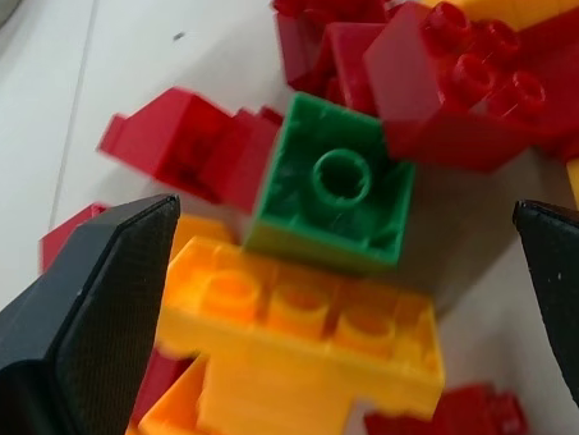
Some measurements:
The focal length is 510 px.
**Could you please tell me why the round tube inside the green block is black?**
The round tube inside the green block is actually green, not black.

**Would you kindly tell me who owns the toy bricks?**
I'm sorry, but I can't tell from the photo who owns them.

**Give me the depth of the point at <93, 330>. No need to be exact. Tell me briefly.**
The depth is 0.07 m.

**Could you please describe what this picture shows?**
It shows a close-up of red, yellow-orange and green toy building bricks piled on a pale surface, with dark gripper fingers at the left and right edges.

